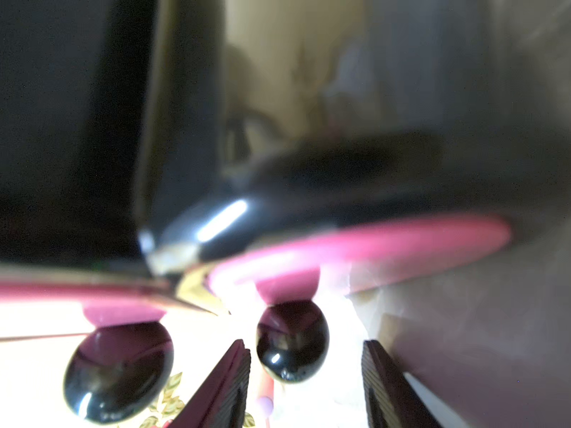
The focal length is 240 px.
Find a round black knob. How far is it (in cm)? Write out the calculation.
Position in the image: (293, 333)
Edge pixels: (257, 342), (328, 342)
Size in pixels = 328 − 257 = 71 px
Actual size ≈ 2.8 cm
Depth = focal length × actual size ÷ size in pixels = 240 × 2.8 ÷ 71 = 9.5 cm
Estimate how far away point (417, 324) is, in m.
0.077
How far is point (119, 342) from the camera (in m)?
0.079
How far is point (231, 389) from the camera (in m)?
0.074
